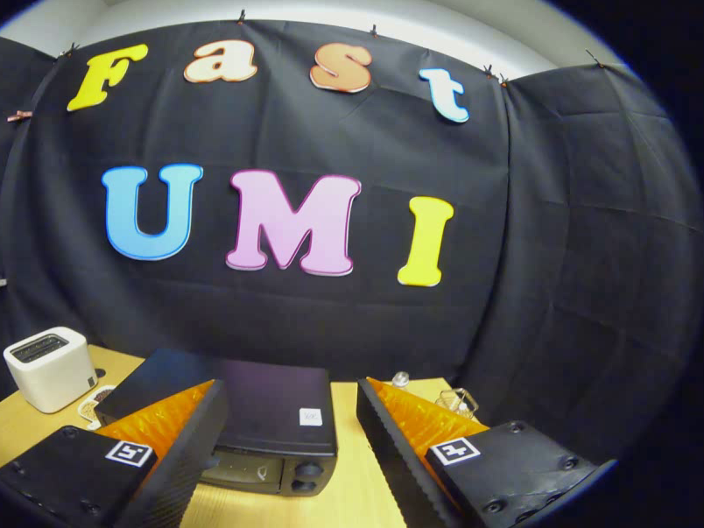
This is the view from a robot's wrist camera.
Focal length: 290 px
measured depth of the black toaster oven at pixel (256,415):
321 mm
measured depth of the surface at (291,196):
693 mm
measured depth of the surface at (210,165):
626 mm
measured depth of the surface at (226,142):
626 mm
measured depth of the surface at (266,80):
611 mm
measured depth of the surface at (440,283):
857 mm
